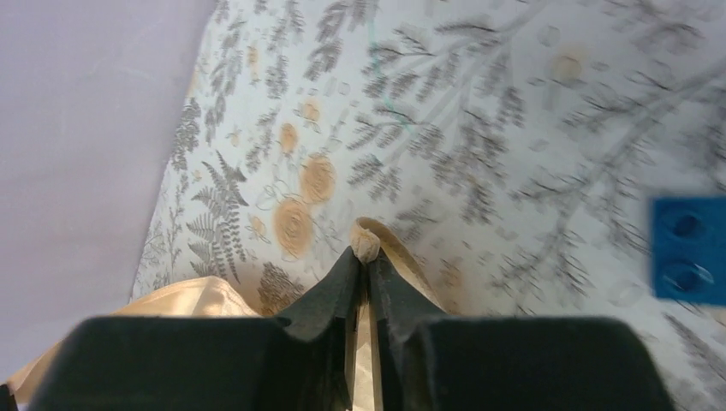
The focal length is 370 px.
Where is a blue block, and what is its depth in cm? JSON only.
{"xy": [689, 218], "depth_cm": 10.7}
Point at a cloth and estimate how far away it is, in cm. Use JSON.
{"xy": [490, 123], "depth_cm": 15.2}
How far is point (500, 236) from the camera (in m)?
0.15
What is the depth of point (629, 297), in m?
0.12
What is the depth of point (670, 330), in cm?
11.8
